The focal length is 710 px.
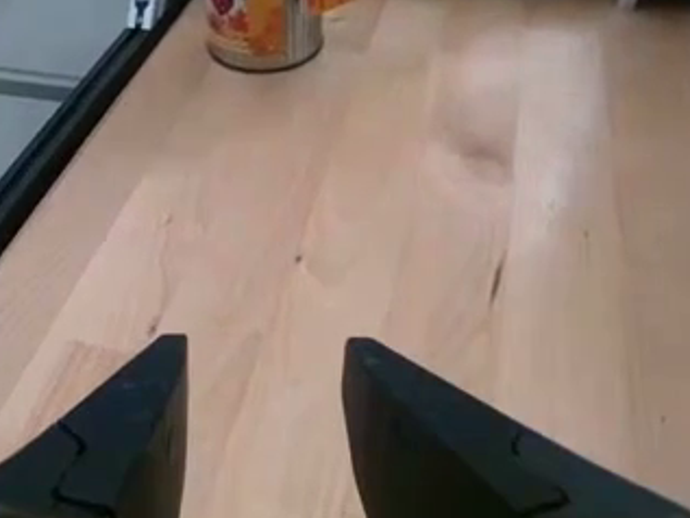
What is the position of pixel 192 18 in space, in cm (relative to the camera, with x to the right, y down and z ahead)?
(-10.9, -17.2, 49.2)

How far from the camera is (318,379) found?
0.287m

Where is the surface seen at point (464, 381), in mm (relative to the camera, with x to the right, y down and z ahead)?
(45, 48, 291)

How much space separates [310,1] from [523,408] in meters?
0.257

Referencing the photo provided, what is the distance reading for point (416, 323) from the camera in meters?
0.310

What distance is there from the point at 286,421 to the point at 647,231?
0.193 m

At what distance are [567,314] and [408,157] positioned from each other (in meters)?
0.119

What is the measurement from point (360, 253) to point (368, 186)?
0.160 ft

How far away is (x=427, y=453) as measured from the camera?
0.256ft

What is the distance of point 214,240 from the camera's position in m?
0.338

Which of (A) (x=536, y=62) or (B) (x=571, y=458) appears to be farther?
(A) (x=536, y=62)

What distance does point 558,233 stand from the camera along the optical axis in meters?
0.351

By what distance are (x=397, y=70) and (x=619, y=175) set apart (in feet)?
0.465

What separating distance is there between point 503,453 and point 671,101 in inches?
15.91

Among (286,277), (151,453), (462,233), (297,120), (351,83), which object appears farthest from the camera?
(351,83)

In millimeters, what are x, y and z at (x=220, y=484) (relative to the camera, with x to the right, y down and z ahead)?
(-45, 81, 252)

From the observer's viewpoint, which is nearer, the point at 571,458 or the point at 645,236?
the point at 571,458

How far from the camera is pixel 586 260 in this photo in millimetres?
340

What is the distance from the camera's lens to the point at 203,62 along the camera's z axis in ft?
1.476

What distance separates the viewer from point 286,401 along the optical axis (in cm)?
27.8

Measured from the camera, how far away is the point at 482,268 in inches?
13.12

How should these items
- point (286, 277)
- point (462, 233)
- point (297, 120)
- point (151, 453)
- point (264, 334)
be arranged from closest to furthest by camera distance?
point (151, 453) → point (264, 334) → point (286, 277) → point (462, 233) → point (297, 120)

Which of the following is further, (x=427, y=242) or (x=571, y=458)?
(x=427, y=242)
